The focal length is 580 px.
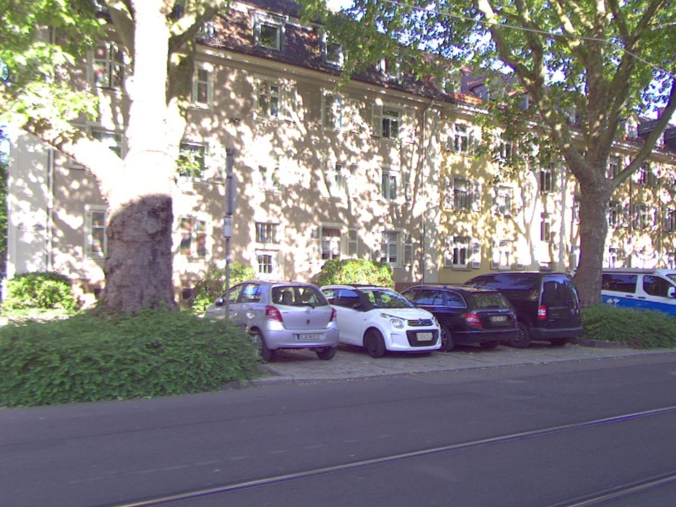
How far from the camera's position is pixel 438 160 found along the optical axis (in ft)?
100

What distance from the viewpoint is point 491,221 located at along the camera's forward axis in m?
32.7

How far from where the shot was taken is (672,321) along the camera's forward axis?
16.2m

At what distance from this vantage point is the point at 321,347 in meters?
11.6

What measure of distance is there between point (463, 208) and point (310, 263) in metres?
10.1

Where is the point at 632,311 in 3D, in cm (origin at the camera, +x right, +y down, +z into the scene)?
(774, 150, 1581)

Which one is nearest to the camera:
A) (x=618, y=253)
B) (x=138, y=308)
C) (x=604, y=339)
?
(x=138, y=308)

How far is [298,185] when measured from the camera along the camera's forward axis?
2536cm

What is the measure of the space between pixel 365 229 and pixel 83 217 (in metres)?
12.7

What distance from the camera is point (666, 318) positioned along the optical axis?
16.2 m

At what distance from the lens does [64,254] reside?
1983 centimetres

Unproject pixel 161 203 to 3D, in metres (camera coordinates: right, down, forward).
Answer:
(-3.08, -0.82, 9.90)

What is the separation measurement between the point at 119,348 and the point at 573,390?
20.8ft

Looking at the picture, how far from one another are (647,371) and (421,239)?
1916cm

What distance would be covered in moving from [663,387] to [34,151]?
63.1 feet

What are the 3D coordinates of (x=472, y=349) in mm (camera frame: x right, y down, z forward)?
(2911, 2032, 12831)

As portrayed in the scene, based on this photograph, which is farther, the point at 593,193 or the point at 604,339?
the point at 593,193

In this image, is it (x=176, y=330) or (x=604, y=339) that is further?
(x=604, y=339)

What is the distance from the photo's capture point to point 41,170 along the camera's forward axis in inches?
765

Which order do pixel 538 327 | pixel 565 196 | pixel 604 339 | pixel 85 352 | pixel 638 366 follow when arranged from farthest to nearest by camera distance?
pixel 565 196 > pixel 604 339 > pixel 538 327 > pixel 638 366 > pixel 85 352

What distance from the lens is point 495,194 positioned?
32936 millimetres

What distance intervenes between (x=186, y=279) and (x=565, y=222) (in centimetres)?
2441

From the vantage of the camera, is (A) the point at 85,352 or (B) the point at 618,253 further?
(B) the point at 618,253
